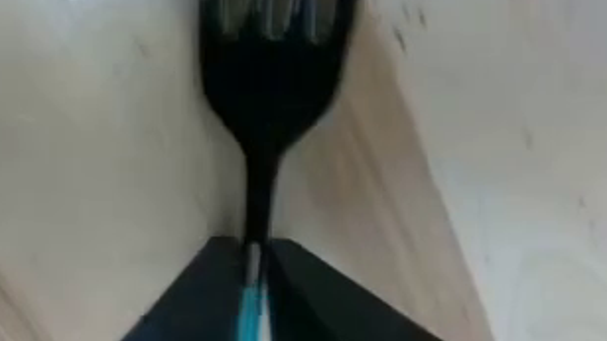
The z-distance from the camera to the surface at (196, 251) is 9.5 centimetres.
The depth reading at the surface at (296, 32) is 8.2 centimetres.
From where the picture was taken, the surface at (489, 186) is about 9.7 centimetres away.
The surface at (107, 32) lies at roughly 8.1 centimetres from the camera.
